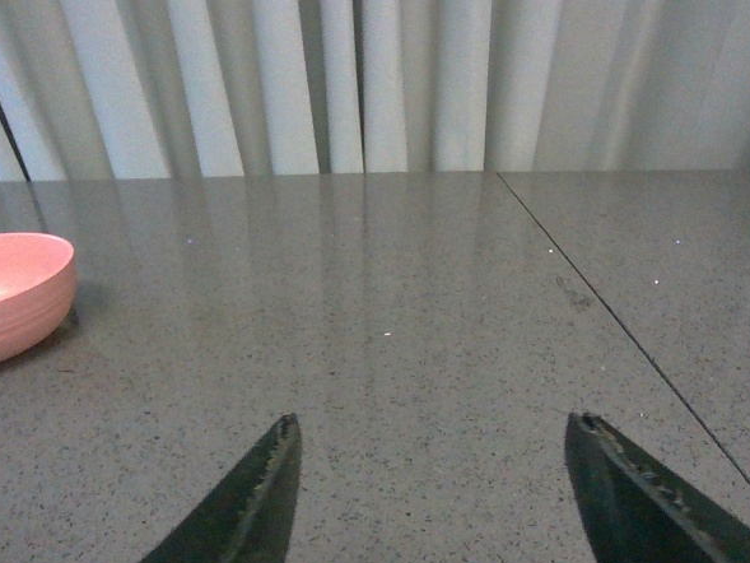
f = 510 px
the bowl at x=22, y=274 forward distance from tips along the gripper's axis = 0.277 m
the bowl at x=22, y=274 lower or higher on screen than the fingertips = higher
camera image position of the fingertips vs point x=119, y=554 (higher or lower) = higher
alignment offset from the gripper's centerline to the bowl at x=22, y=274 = left by 0.284 m; down by 0.101 m
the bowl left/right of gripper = left
